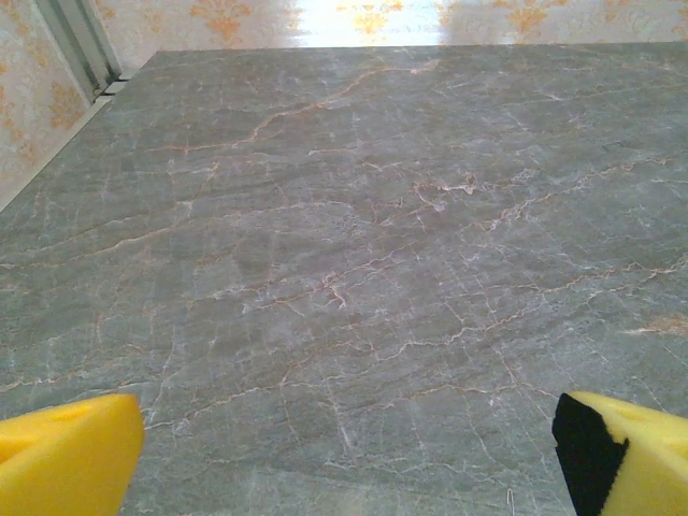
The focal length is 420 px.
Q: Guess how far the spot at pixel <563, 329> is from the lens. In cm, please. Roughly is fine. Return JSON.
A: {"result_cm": 19}
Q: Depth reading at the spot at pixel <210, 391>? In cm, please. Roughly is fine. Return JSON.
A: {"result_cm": 18}
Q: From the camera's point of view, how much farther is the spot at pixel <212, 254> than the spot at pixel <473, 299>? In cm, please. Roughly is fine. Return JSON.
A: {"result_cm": 3}
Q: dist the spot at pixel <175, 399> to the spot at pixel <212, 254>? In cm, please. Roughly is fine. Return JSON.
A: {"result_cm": 8}
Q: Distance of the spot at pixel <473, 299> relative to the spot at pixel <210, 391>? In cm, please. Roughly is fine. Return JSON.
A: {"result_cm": 13}
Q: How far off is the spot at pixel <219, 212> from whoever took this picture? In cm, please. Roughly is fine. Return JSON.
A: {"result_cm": 26}
